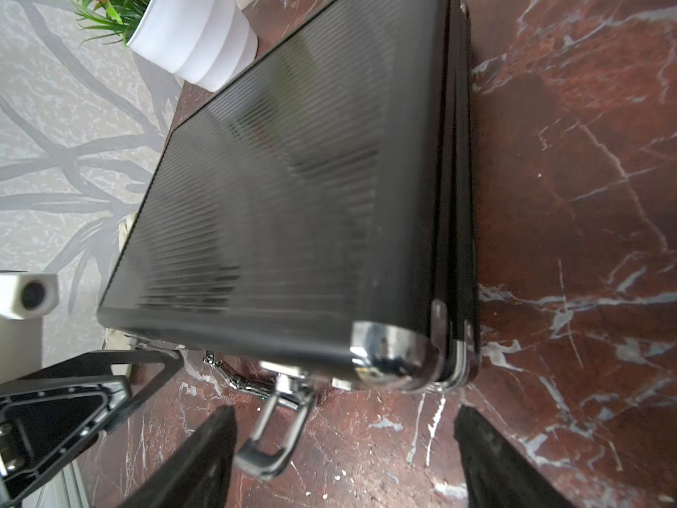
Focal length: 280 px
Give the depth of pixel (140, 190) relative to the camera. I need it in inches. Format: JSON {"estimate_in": 23.4}
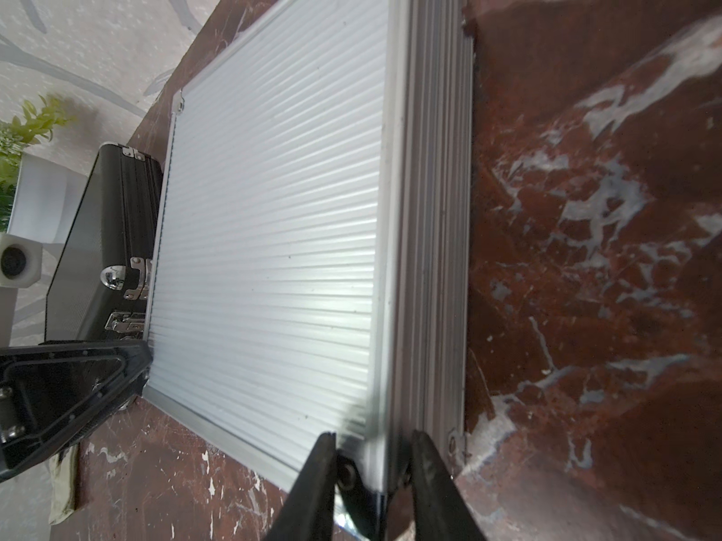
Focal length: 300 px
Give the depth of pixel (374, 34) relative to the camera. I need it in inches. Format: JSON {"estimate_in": 4.6}
